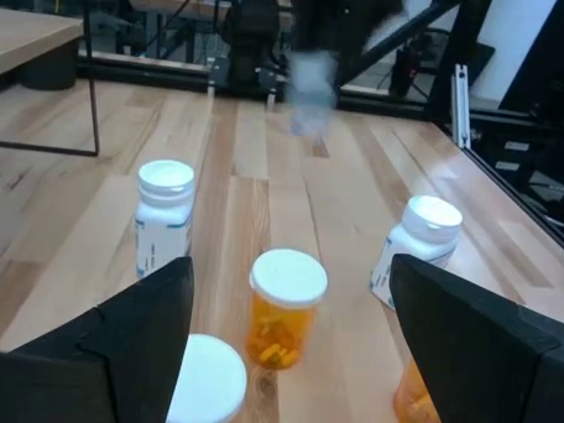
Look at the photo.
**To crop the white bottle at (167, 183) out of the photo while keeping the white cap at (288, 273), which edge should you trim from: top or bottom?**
Top

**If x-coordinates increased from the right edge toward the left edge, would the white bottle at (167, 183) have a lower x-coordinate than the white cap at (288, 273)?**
No

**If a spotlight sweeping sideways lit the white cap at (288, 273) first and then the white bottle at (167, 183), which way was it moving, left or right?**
Left

